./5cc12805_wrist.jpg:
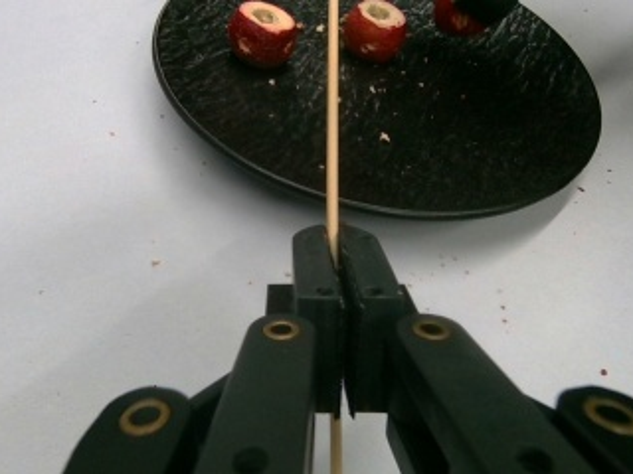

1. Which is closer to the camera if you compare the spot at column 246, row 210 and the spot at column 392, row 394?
Going with the spot at column 392, row 394.
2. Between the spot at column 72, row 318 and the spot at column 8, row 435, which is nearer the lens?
The spot at column 8, row 435 is closest.
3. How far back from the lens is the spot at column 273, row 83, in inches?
7.8 in from the camera.
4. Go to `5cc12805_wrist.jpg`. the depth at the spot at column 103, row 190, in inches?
Around 6.4 in.
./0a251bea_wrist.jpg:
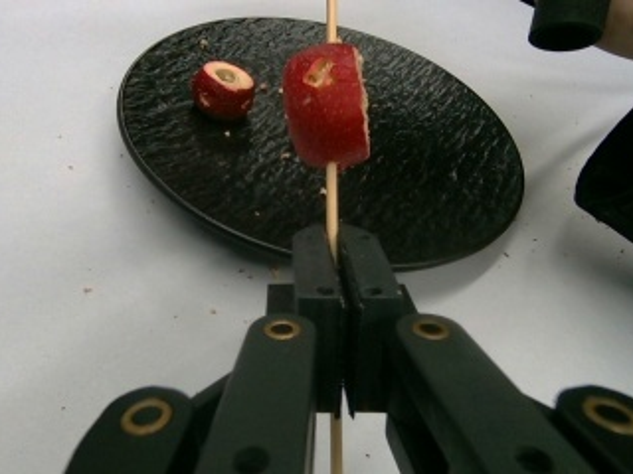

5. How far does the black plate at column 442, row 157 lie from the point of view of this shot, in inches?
About 9.4 in from the camera.
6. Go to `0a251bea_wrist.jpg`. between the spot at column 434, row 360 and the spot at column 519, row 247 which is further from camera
It's the spot at column 519, row 247.
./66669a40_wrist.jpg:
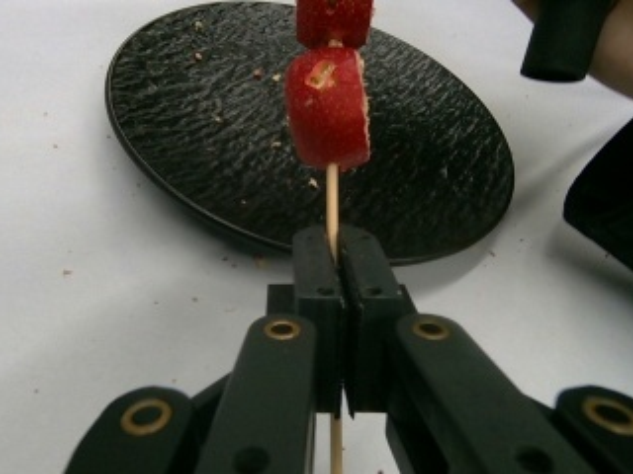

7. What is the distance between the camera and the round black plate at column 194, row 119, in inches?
That's 7.9 in.
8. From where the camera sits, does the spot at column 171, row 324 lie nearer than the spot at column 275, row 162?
yes
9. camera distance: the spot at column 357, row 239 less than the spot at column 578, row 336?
yes
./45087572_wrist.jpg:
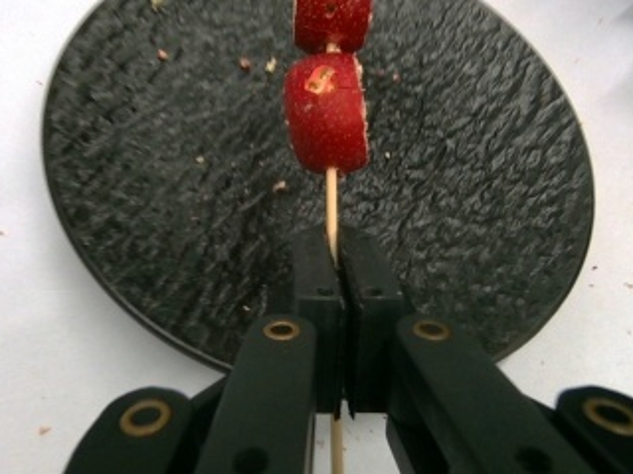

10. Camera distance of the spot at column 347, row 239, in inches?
Its depth is about 3.9 in.
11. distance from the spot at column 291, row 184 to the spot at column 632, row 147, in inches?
It comes to 6.9 in.
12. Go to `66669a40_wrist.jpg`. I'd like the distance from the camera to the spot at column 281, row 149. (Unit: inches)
Depth: 8.2 in.
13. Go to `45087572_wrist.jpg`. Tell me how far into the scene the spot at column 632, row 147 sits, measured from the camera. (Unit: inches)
Its depth is about 8.7 in.
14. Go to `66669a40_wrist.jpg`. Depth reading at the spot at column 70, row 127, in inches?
That's 7.6 in.
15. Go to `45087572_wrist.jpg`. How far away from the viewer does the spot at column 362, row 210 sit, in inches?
About 6.5 in.
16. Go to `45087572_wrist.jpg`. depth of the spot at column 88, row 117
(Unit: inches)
Close to 5.8 in.
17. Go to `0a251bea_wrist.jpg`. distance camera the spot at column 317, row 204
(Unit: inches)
7.6 in or so.
